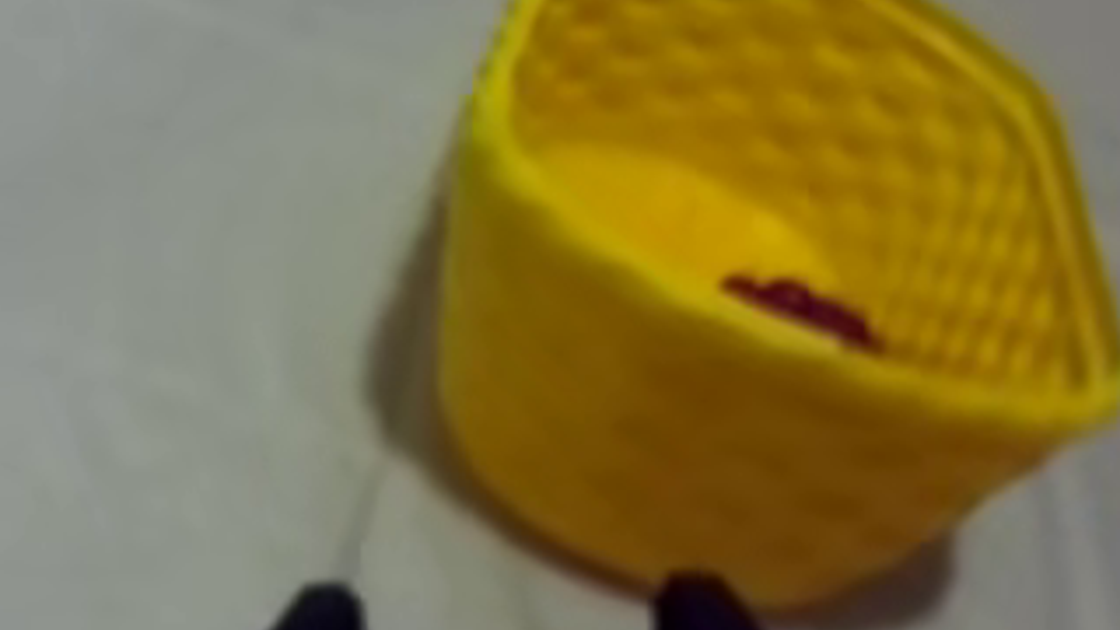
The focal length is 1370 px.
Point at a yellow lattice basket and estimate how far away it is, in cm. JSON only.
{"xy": [743, 120], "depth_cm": 49.1}
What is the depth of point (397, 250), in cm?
42.5
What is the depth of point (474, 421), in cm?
34.5
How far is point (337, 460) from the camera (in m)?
0.357
